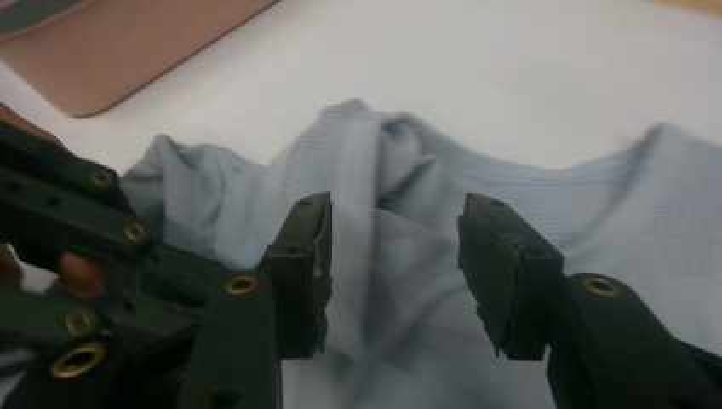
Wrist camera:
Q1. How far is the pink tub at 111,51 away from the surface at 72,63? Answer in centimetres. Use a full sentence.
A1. The distance from the pink tub at 111,51 to the surface at 72,63 is 2.6 centimetres.

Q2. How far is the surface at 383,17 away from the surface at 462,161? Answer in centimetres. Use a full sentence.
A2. The distance from the surface at 383,17 to the surface at 462,161 is 17.2 centimetres.

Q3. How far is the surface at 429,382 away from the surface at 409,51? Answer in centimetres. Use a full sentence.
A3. The distance from the surface at 429,382 to the surface at 409,51 is 23.7 centimetres.

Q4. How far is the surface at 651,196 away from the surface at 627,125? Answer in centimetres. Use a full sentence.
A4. The distance from the surface at 651,196 to the surface at 627,125 is 5.4 centimetres.

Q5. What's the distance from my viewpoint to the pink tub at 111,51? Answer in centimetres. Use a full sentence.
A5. The distance between the lens and the pink tub at 111,51 is 26.6 centimetres.

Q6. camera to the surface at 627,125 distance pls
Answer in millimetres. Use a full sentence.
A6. Along the camera's viewing axis, the surface at 627,125 is 224 millimetres out.

